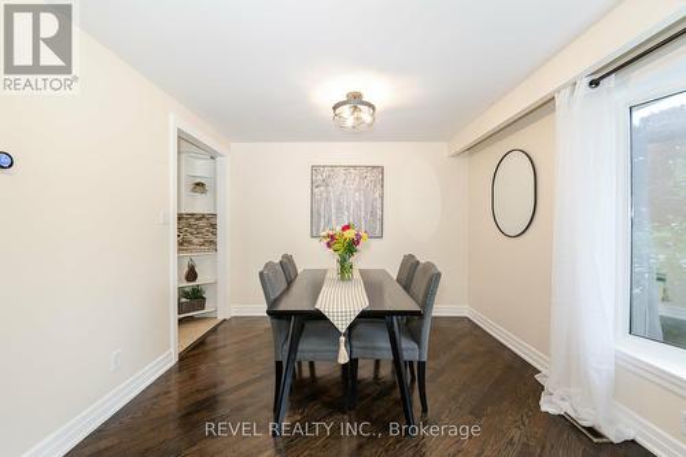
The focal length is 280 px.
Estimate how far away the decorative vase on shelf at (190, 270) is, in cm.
347.1
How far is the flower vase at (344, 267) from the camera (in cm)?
246.9
